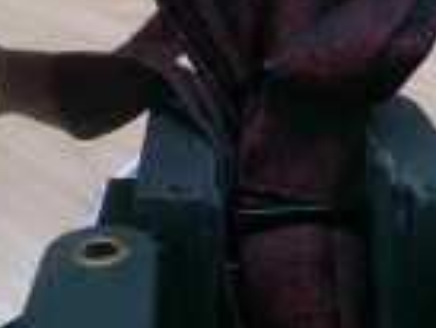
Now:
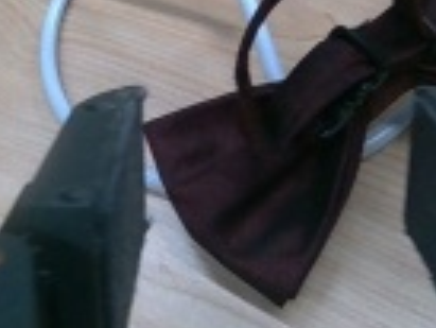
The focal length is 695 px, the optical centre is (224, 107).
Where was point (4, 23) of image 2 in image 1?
[57, 229]
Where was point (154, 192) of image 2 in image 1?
out of view
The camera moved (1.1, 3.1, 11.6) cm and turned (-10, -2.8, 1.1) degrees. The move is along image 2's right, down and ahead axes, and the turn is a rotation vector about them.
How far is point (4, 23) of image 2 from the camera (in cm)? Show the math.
In image 1: (57, 229)
Lens distortion: small
Without the rotation = (57, 229) rotated by (10, 2.8, -1.1) degrees = (96, 109)
Disparity in x = 96 - 4 = 92 px
Pixels from centre = 96 - 224 = -128 px
Depth = (focal length × move right - pixels from centre × move ahead) / disparity = (695 × 1.1 - (-128) × 11.6) / 92 = (764.5 - (-1484.8)) / 92 = 2249.3 / 92 = 24.4 cm
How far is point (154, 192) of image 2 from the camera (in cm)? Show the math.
In image 1: out of view, so can't triangulate
Depth ≈ 19.7 cm
